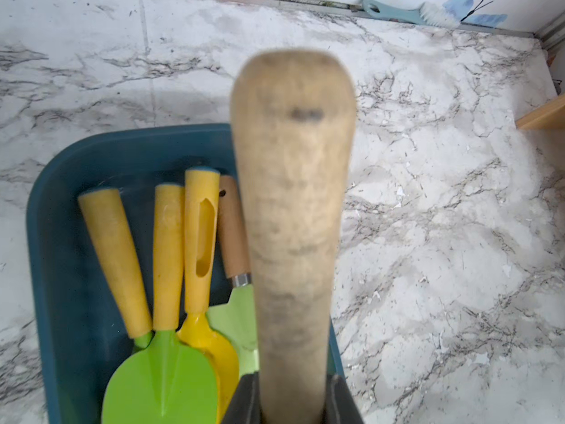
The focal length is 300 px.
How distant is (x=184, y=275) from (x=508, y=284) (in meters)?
0.370

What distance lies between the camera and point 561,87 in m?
0.497

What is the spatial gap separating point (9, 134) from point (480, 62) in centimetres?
54.7

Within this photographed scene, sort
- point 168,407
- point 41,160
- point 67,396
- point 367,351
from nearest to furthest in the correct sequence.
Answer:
1. point 67,396
2. point 168,407
3. point 41,160
4. point 367,351

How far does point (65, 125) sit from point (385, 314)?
32.3cm

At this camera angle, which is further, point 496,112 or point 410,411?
point 496,112

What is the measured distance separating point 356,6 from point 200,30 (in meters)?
0.202

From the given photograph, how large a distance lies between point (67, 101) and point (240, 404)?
0.272m

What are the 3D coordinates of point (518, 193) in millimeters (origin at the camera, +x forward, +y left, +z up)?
(397, -313, 23)

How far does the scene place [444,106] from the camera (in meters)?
0.389

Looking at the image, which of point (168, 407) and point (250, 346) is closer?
point (168, 407)

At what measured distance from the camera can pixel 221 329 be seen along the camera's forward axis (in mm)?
236

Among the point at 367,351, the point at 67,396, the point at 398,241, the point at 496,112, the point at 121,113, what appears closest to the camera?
the point at 67,396

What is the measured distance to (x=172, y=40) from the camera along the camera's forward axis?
0.959 feet

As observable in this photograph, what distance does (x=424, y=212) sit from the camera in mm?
342

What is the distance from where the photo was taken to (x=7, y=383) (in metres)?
0.202

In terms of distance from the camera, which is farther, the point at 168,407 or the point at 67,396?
the point at 168,407

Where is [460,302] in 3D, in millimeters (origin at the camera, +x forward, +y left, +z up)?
(331, -197, -94)

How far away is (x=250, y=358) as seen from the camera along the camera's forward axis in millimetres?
238

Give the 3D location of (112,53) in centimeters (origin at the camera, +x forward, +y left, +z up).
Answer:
(27.1, 14.9, 13.0)

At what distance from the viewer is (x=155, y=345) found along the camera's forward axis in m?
0.215

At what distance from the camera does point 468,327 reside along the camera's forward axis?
327 mm

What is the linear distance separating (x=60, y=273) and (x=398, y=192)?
30.8 centimetres
